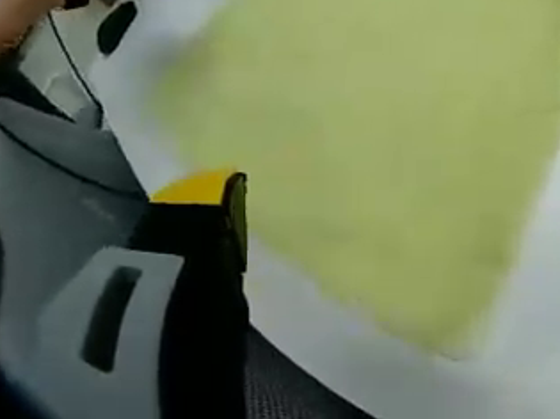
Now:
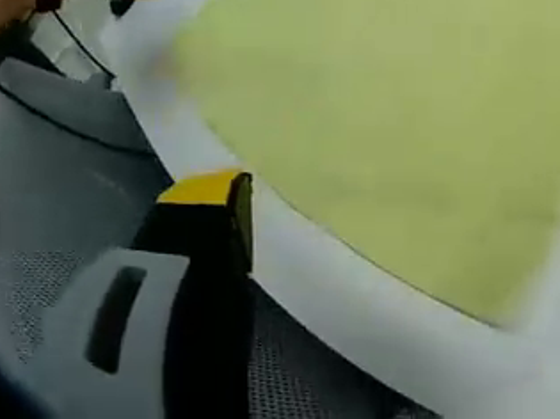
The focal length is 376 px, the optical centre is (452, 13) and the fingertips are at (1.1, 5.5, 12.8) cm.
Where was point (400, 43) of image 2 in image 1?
[363, 93]
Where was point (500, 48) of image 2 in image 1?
[454, 98]
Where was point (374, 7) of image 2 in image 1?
[339, 58]
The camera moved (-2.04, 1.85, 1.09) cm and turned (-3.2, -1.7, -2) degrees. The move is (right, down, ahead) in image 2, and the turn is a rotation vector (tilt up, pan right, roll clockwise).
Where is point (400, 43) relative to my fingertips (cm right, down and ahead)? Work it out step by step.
Same point in image 1: (363, 93)
Lens distortion: too large to triangulate
Estimated depth ~ 22.7 cm
Right of the camera = (x - centre x) * depth / focal length = (400 - 452) * 22.7 / 376 = -3.1 cm
Down from the camera = (y - centre y) * depth / focal length = (43 - 13) * 22.7 / 376 = 1.8 cm
Offset = (right, down, depth) - fingertips = (-3.1, 1.8, 22.7) - (1.1, 5.5, 12.8) = (-4.2, -3.7, 9.9) cm
Is that point where the fingertips would close? no
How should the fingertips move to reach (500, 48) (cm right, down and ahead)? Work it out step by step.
Same point in image 1: (454, 98)
Lens distortion: small
Corrected for the turn = (454, 98) rotated by (3.2, 1.7, 2) degrees = (463, 76)
Shift in x = 463 - 500 = -37 px
Pixels from centre = 463 - 452 = 11 px
Depth = (focal length * move right - pixels from centre * move ahead) / shift = (376 * (-2.04) - 11 * 1.09) / (-37) = (-767.04 - 11.99) / (-37) = -779.03 / (-37) = 21.1 cm
Right of the camera = (x - centre x) * depth / focal length = (500 - 452) * 21.1 / 376 = 2.7 cm
Down from the camera = (y - centre y) * depth / focal length = (48 - 13) * 21.1 / 376 = 2.0 cm
Offset = (right, down, depth) - fingertips = (2.7, 2.0, 21.1) - (1.1, 5.5, 12.8) = (1.6, -3.5, 8.3) cm
Is that point where the fingertips would close? no
